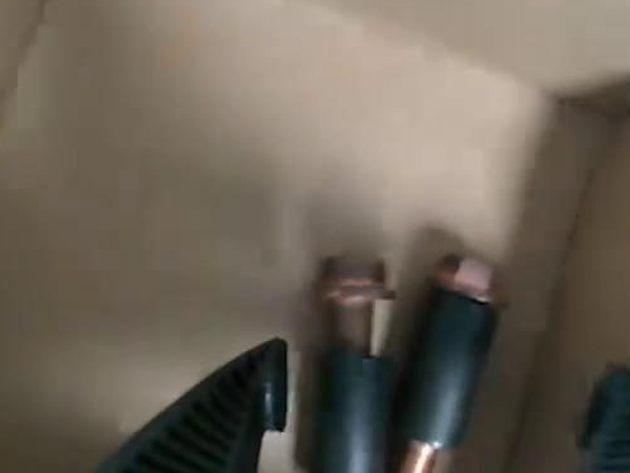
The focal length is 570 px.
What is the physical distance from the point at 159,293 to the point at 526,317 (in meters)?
0.103

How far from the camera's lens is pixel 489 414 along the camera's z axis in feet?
0.519

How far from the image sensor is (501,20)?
147 millimetres

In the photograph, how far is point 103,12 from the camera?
0.160 metres

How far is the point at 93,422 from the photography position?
0.484 feet

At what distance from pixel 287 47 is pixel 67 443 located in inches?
4.73

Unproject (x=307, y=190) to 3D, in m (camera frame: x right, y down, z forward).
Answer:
(-0.002, -0.013, 0.160)

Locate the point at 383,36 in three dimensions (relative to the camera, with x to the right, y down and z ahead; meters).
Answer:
(0.020, -0.058, 0.167)

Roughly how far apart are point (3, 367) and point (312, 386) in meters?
0.078

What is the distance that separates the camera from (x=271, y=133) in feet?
0.528

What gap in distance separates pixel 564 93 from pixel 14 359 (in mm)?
168

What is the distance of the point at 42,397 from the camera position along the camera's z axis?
0.483 feet

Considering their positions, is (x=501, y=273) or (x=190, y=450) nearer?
(x=190, y=450)

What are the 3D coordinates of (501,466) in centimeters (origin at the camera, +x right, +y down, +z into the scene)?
(5.2, 6.4, 15.7)

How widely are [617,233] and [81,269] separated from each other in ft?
0.465

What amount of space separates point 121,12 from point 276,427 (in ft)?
0.388

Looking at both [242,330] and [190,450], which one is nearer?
[190,450]

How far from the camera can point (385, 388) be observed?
14.8cm

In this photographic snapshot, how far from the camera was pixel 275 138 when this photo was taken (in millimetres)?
161

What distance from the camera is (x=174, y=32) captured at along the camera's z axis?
16.1 cm

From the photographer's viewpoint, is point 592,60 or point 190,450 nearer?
point 190,450
